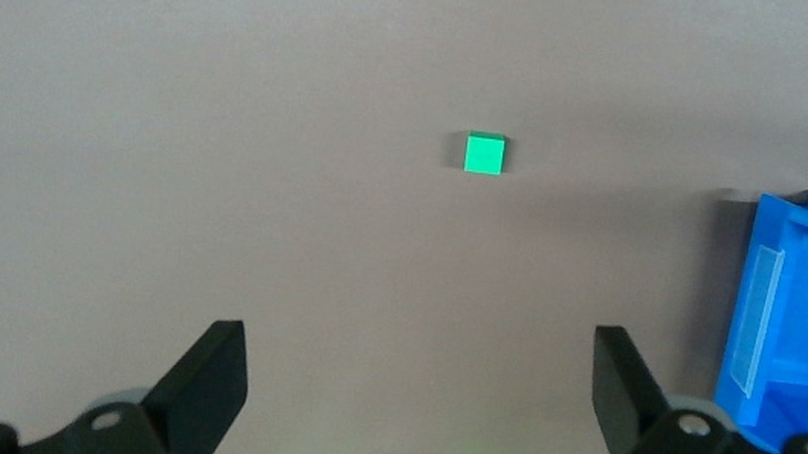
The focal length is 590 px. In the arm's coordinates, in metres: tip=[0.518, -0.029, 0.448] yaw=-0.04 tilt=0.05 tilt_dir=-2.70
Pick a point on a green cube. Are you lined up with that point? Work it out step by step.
Green cube: at (484, 155)
Spot straight below the gripper: (466, 155)
Offset right in the image ≈ 0.018 m
Offset up in the image ≈ 0.001 m
Image right, in the arm's axes = (cos(yaw), sin(yaw)) = (cos(-0.04), sin(-0.04)) = (0.999, -0.040)
Image up, in the arm's axes = (-sin(yaw), cos(yaw)) = (0.040, 0.999)
Move = offset right × image right + offset up × image up = 0.018 × (0.999, -0.040) + 0.001 × (0.040, 0.999) = (0.018, 0.000) m
New position = tip + move = (0.518, -0.029) + (0.018, 0.000) = (0.536, -0.029) m
Length of the move = √(0.018² + 0.000²) = 0.018 m
Lined up (within 0.02 m)? 0.018 < 0.02, so yes
